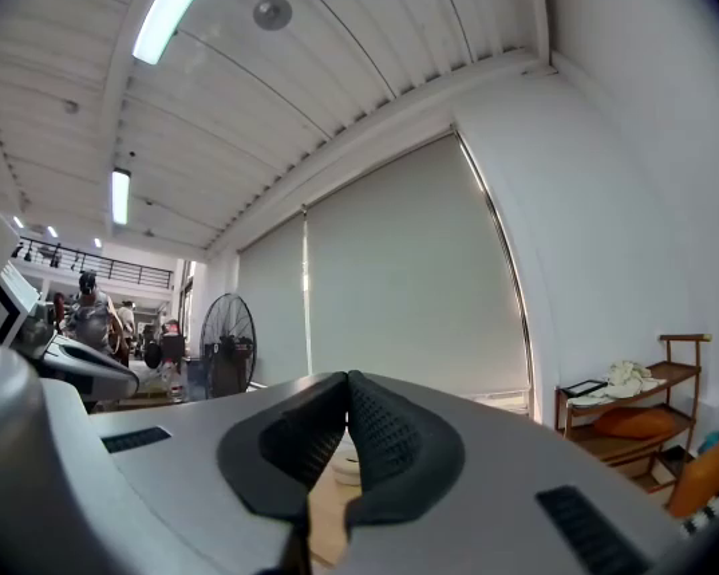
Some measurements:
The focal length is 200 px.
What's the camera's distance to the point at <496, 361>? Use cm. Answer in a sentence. The range from the camera to the point at <496, 361> is 118.3 cm.
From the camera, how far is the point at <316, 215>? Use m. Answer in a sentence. The distance from the camera to the point at <316, 215> is 2.302 m.
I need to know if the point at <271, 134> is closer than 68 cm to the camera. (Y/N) N
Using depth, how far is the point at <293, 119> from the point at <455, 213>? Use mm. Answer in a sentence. Measured in 3D, the distance from the point at <293, 119> to the point at <455, 213> is 1759 mm.
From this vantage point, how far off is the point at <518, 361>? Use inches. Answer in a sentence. From where the picture was taken, the point at <518, 361> is about 43.4 in away.
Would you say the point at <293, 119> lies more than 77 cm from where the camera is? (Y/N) Y
